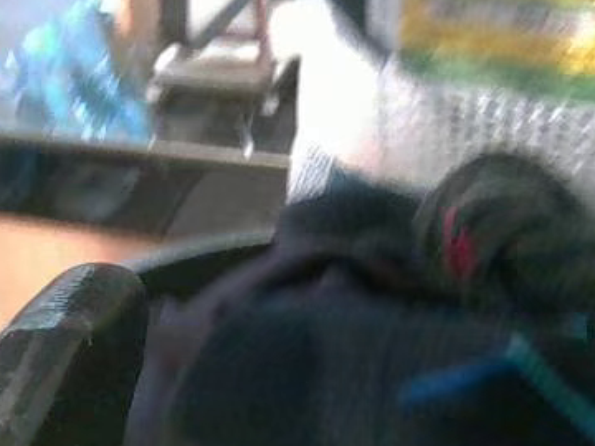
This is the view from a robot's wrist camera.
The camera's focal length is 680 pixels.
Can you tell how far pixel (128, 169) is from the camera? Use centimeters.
Relative to the camera, pixel (128, 169) sits at a depth of 49.6 cm.
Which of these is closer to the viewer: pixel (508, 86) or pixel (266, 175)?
In this photo, of pixel (508, 86) and pixel (266, 175), the one closer to the camera is pixel (508, 86).
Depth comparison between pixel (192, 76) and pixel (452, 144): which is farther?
Out of pixel (192, 76) and pixel (452, 144), the one further from the camera is pixel (192, 76).
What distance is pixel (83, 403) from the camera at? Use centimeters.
From the lens, pixel (83, 403) is about 7.2 cm away.
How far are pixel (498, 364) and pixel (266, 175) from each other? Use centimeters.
Pixel (498, 364) and pixel (266, 175) sit about 35.1 cm from each other.
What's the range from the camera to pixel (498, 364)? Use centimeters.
Pixel (498, 364) has a depth from the camera of 11.3 cm.
